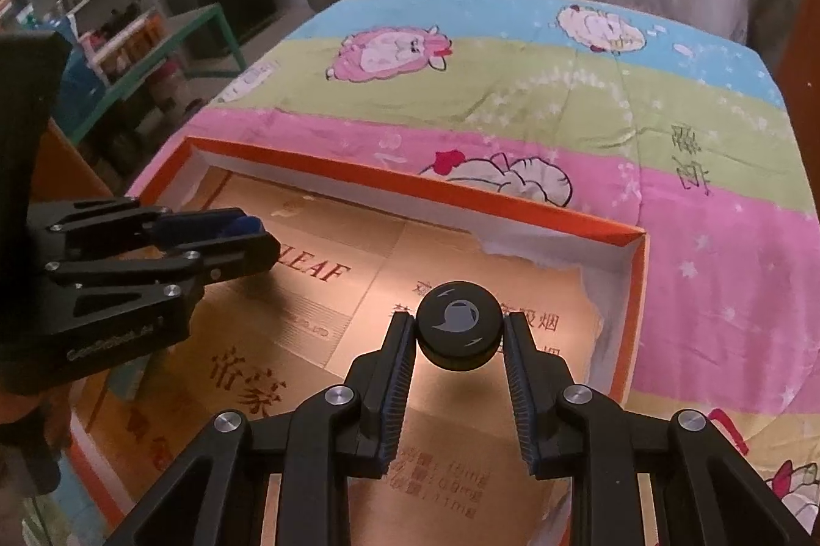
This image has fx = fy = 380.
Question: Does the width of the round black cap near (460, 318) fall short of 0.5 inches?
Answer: No.

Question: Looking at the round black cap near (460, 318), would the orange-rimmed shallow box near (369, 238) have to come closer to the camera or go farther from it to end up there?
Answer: closer

